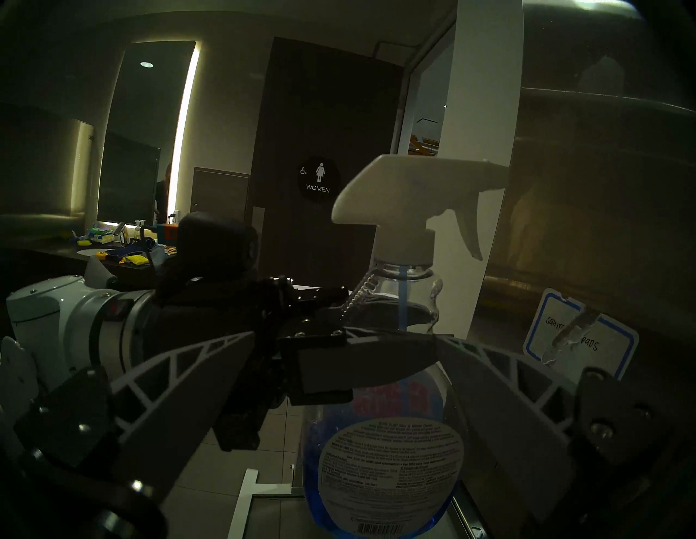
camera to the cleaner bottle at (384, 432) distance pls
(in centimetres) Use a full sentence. Measured from the camera, the cleaner bottle at (384, 432) is 13.5 cm away.
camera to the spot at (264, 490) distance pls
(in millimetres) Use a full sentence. Relative to the camera, the spot at (264, 490) sits at a depth of 1051 mm.
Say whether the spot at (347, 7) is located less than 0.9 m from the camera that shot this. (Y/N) N.
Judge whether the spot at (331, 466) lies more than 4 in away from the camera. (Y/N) Y.
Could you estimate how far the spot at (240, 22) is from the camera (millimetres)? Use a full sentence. The spot at (240, 22) sits 1586 mm from the camera.
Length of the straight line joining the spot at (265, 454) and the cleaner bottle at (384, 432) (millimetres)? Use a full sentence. distance from the spot at (265, 454) to the cleaner bottle at (384, 432) is roughly 1538 mm
